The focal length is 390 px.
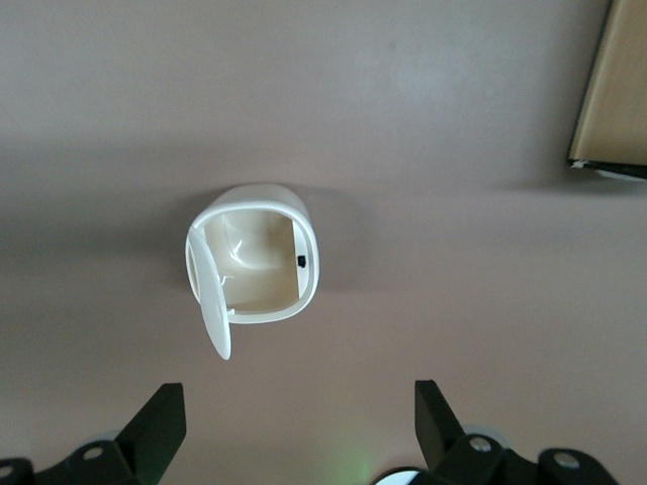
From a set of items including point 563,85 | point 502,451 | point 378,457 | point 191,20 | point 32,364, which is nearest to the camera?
point 502,451

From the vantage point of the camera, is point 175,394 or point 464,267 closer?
point 175,394

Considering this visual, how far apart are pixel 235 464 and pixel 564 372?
22.76 inches

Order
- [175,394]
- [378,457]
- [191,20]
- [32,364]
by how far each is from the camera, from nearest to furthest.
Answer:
[175,394] < [191,20] < [32,364] < [378,457]

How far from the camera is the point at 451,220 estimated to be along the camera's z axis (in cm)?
54.5

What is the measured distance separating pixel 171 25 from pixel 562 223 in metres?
0.575

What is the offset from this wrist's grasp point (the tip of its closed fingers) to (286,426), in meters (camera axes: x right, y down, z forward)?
(-0.059, 0.250, 0.485)

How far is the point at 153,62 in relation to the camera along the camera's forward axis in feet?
1.481

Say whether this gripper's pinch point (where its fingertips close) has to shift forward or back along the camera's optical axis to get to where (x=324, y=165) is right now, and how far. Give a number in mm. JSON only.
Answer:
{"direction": "forward", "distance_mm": 351}

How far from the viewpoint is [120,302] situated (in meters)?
0.546

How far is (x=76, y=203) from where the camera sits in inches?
19.59

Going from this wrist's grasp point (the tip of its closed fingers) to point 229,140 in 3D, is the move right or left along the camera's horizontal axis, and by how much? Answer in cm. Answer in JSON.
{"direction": "left", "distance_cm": 11.3}

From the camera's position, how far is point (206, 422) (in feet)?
2.051

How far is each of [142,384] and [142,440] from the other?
22.14 inches

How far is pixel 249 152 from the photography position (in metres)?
0.493

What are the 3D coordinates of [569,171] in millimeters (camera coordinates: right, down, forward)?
(334, -99, 534)

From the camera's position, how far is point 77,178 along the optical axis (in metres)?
0.487

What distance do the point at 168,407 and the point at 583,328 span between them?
0.686m

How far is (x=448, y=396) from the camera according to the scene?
645 millimetres

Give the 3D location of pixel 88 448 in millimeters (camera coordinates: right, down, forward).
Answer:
(-59, 50, 94)

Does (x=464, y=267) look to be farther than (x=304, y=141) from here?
Yes

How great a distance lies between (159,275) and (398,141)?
37.1 cm

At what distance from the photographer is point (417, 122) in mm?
497

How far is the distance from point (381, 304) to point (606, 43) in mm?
436

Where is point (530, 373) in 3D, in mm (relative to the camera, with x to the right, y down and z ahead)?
(336, 217, 643)

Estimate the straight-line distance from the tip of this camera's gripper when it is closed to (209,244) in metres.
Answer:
0.287

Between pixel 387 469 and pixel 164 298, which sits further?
pixel 387 469
